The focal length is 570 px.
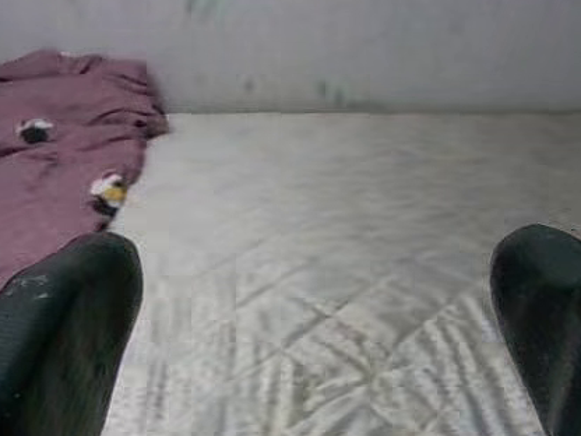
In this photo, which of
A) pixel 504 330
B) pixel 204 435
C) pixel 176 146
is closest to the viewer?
pixel 504 330

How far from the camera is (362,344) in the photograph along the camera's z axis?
0.68 m

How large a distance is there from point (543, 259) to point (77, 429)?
2.89 inches

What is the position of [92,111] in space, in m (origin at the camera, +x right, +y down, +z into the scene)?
(-0.405, -0.218, 1.164)

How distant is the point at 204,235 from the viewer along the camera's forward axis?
0.88 m

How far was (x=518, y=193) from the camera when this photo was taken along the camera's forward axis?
101.6cm

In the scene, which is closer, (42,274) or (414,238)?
(42,274)

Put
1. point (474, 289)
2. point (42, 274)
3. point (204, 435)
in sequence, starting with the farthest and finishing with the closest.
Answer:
point (474, 289)
point (204, 435)
point (42, 274)

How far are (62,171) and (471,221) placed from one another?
710mm

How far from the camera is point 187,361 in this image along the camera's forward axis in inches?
25.55

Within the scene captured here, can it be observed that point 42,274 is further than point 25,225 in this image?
No

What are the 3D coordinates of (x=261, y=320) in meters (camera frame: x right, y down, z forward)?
(-0.036, 0.130, 0.712)

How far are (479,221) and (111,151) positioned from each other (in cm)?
67.8

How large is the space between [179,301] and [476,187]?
0.59m

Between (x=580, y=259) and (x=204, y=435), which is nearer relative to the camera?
(x=580, y=259)

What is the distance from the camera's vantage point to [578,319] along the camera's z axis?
7.5cm

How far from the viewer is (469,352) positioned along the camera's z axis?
0.67m

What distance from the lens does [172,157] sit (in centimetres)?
113.4

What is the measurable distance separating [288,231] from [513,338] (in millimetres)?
803

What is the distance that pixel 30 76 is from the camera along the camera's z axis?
1230mm

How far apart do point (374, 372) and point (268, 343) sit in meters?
0.13

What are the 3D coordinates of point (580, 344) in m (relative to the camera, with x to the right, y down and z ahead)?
(0.038, 0.017, 0.075)

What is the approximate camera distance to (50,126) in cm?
111.9
